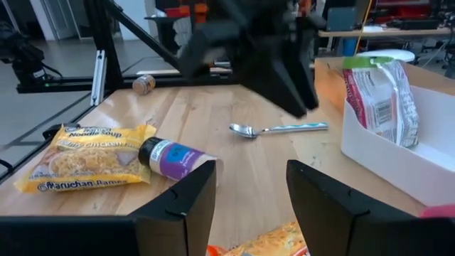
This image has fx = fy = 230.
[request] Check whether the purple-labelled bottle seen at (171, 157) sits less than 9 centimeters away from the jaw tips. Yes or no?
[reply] No
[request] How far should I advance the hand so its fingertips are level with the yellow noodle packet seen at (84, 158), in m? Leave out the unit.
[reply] 0.159
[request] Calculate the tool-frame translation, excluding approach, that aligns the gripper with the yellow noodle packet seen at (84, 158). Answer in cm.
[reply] left: 19.4 / down: 8.1
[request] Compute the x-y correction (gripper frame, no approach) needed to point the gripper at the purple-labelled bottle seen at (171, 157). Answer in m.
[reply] left: 0.081 / down: 0.076
